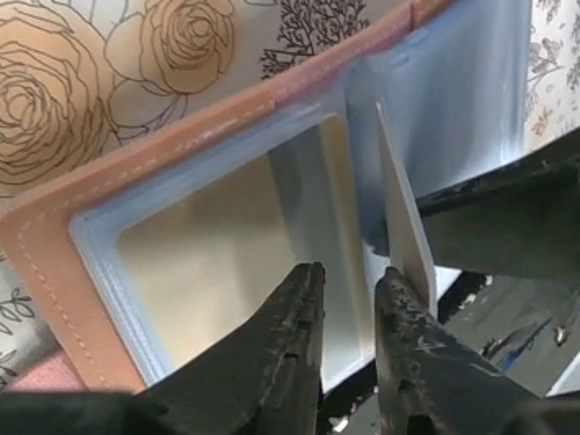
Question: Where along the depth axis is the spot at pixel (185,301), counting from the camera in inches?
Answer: approximately 5.9 in

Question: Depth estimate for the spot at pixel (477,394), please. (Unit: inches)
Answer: approximately 3.1 in

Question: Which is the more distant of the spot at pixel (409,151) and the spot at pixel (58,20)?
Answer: the spot at pixel (409,151)

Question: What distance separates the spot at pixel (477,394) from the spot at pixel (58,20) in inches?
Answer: approximately 4.2 in

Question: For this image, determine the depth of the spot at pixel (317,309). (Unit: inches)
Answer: approximately 5.2 in

